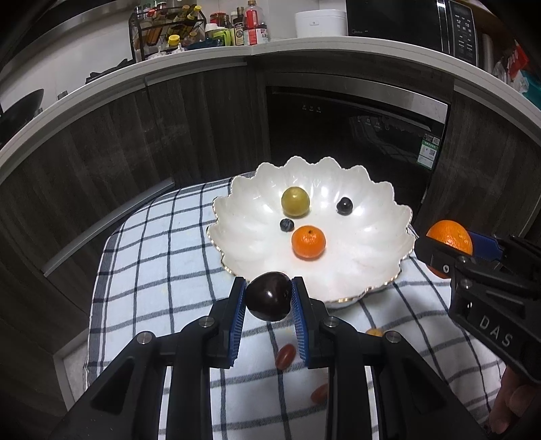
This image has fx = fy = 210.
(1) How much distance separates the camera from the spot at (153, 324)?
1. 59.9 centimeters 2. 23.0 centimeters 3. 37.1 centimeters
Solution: 2. 23.0 centimeters
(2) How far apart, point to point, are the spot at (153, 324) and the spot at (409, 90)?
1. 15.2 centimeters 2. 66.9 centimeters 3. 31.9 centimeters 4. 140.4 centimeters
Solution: 2. 66.9 centimeters
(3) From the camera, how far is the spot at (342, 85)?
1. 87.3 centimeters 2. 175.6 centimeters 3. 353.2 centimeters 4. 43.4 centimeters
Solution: 4. 43.4 centimeters
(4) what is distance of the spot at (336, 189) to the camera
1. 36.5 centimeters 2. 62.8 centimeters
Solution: 1. 36.5 centimeters
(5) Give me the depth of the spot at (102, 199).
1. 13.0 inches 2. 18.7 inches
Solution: 2. 18.7 inches
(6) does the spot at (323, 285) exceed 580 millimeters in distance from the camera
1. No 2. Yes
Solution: 1. No
